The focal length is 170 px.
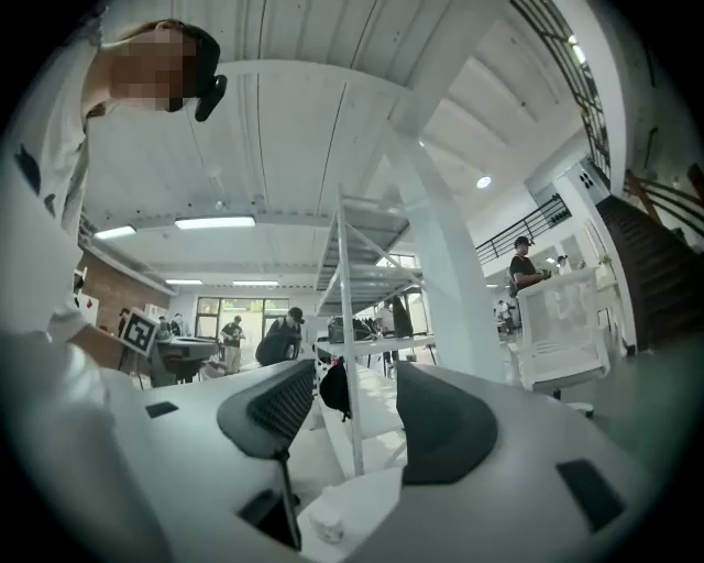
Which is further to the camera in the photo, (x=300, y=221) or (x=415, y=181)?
(x=300, y=221)

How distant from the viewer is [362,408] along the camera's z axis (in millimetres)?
888

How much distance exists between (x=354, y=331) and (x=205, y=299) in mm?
5500

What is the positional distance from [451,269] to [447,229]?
0.749ft

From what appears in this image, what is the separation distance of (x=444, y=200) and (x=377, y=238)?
0.63 meters

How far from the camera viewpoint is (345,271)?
0.78m

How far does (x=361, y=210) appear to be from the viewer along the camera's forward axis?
1.02 meters

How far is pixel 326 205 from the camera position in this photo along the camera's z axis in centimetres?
221.5

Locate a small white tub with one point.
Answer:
(328,528)

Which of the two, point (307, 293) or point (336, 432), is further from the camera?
point (307, 293)

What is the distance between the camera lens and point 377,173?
1.66m

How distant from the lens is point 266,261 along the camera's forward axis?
3.55 m

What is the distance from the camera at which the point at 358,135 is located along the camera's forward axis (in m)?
1.34

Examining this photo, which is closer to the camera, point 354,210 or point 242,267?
point 354,210

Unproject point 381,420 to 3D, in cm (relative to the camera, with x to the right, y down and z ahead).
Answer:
(14.5, 74.5, 71.3)

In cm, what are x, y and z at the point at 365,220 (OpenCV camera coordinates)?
(8.6, -41.0, 112.4)

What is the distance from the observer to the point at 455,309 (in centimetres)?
66.5

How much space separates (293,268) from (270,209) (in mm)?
1940
